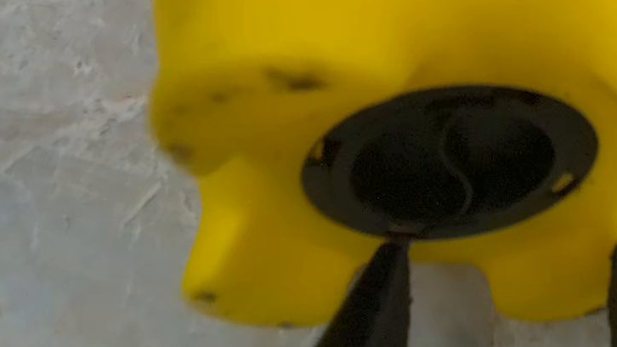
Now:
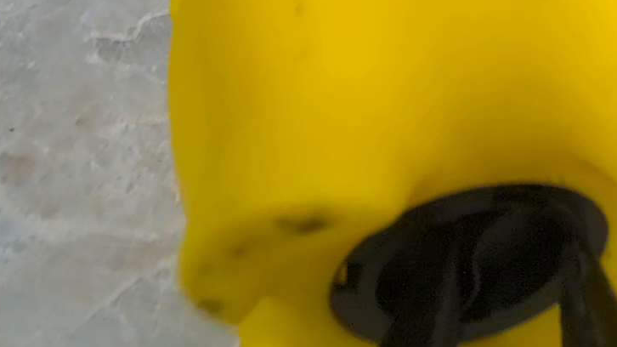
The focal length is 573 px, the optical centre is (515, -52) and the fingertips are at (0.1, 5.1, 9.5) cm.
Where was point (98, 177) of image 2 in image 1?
out of view
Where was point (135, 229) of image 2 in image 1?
[30, 102]
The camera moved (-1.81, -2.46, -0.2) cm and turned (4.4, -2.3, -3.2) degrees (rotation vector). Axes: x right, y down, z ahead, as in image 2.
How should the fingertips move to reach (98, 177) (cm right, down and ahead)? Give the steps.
In image 1: out of view, so can't triangulate
Depth by eye ≈ 13.7 cm
Right of the camera ≈ -10.0 cm
Down from the camera ≈ 5.1 cm
From the fingertips = (right, down, depth) − fingertips = (-10.0, 5.1, 13.7) − (0.1, 5.1, 9.5) = (-10.1, 0.0, 4.2) cm
Is that point where the fingertips would close? no
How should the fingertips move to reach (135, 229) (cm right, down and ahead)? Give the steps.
In image 1: (30, 102)
Lens distortion: small
With the camera's turn undone = (30, 102) rotated by (-4.4, 2.3, 3.2) degrees = (49, 118)
Disparity in y = 118 − 229 = -111 px
Pixels from centre = 118 − (-52) = 170 px
Depth = (focal length × move down − pixels from centre × move ahead) ÷ disparity = (573 × (-2.46) − 170 × (-0.2)) ÷ (-111) = (-1409.58 − (-34)) ÷ (-111) = -1375.58 ÷ (-111) = 12.4 cm
Right of the camera ≈ -8.2 cm
Down from the camera ≈ 5.7 cm
From the fingertips = (right, down, depth) − fingertips = (-8.2, 5.7, 12.4) − (0.1, 5.1, 9.5) = (-8.3, 0.6, 2.9) cm
Is that point where the fingertips would close? no
